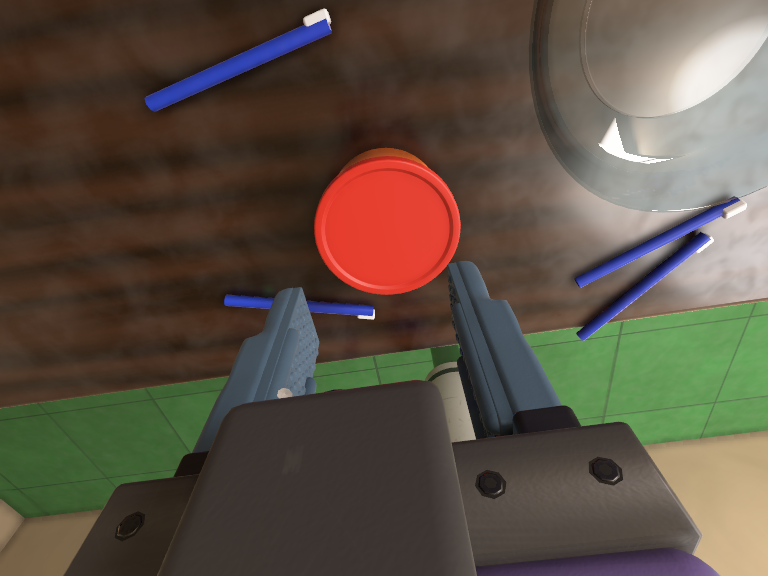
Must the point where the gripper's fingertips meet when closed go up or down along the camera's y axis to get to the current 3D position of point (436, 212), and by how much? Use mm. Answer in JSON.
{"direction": "up", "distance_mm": 55}

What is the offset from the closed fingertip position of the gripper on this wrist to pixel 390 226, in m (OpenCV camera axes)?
(0.006, -0.047, 0.102)

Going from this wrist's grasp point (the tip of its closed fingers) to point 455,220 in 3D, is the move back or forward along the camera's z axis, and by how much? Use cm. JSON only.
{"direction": "forward", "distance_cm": 9.9}

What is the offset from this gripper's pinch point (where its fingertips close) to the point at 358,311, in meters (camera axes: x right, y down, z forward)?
(-0.021, 0.014, 0.196)

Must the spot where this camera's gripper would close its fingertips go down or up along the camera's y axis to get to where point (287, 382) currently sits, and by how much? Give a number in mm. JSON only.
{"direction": "down", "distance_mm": 22}

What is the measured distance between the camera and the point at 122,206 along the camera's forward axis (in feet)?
1.010

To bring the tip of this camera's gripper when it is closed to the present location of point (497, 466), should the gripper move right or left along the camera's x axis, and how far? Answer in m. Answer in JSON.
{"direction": "right", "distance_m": 0.020}

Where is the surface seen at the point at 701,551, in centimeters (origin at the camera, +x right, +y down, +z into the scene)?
(106.7, 88.6, 133.4)

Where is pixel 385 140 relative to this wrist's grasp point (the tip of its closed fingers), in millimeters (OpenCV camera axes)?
(3, -113, 127)

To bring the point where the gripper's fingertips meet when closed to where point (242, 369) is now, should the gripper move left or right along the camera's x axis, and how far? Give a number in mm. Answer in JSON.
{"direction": "left", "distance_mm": 39}

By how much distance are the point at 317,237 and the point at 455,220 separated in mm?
91

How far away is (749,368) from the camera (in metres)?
1.447

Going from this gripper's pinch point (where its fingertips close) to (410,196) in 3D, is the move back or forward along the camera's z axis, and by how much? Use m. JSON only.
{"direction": "forward", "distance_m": 0.091}

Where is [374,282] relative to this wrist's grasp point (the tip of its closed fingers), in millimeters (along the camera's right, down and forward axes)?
(-5, -11, 125)

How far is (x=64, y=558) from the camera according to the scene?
66.16 inches

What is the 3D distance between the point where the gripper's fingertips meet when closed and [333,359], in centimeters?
25.3

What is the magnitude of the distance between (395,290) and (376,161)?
0.092m

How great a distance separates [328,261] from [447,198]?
0.089 meters

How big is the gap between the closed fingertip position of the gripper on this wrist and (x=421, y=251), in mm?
120

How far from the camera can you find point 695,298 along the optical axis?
366 millimetres
